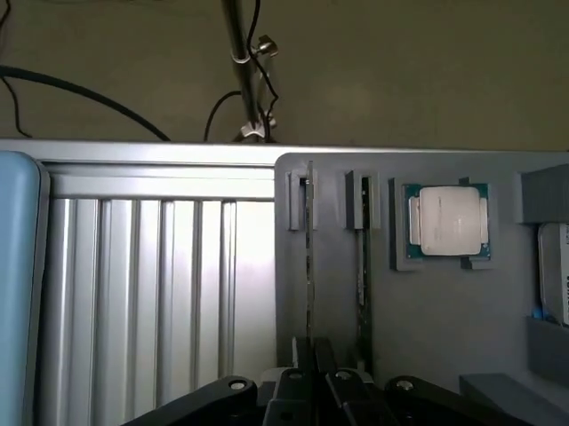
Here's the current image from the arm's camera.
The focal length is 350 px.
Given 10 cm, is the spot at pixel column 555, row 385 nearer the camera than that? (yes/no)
no
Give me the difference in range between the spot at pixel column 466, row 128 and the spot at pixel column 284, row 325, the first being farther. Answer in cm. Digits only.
92.1
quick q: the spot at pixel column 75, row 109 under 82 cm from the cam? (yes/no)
no
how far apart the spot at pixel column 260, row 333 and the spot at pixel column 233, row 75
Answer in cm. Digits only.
103.6
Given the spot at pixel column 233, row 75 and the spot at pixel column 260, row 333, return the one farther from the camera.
spot at pixel column 233, row 75
